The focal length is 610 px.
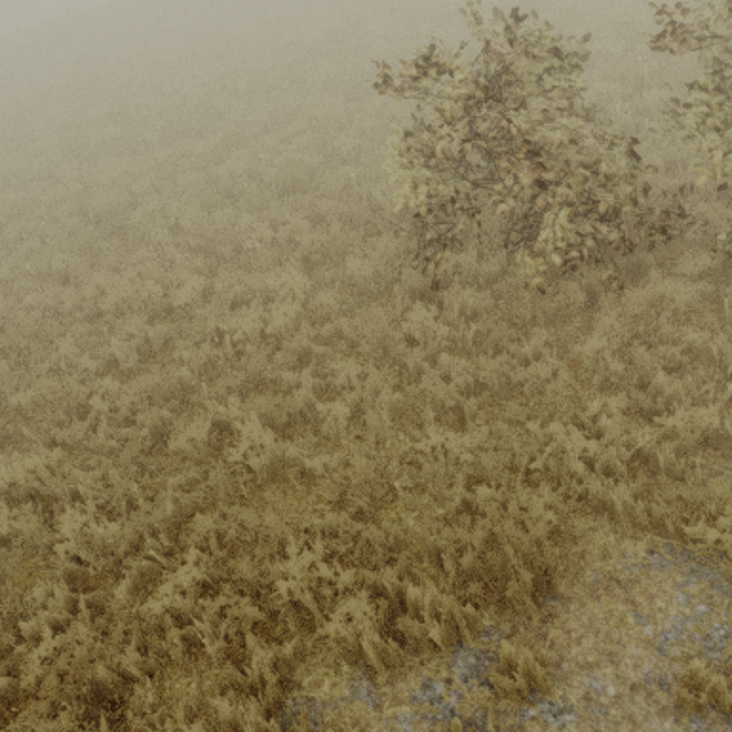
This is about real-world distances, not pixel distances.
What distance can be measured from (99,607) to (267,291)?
4.27 meters

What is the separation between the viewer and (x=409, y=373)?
687 centimetres

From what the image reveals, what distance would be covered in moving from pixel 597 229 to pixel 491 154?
52.9 inches

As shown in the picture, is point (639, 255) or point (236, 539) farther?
point (639, 255)

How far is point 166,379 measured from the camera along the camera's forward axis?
22.6 ft

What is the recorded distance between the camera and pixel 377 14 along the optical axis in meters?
18.1

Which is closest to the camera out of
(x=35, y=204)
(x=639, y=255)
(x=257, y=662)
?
(x=257, y=662)

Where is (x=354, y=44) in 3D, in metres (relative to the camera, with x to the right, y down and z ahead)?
(-0.36, -8.82, 15.98)

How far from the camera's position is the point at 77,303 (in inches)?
340

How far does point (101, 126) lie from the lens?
1493 centimetres

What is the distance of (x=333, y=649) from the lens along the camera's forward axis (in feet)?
15.2

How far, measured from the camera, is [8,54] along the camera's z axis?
28076 millimetres

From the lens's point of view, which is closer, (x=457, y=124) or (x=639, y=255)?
(x=457, y=124)

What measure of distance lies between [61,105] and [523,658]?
19277 mm

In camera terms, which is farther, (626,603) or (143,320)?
(143,320)

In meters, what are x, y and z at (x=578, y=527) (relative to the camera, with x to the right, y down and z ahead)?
(1.63, 1.24, 5.28)

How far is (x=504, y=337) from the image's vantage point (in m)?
6.57

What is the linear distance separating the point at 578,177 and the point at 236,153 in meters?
7.43

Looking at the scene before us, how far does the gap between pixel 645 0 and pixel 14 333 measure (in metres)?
14.4

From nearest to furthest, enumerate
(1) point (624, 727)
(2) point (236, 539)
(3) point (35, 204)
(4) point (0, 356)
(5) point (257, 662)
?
(1) point (624, 727) < (5) point (257, 662) < (2) point (236, 539) < (4) point (0, 356) < (3) point (35, 204)

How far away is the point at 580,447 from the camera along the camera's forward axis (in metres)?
5.24

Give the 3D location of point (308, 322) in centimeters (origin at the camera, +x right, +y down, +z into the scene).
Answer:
(-74, -57, 746)
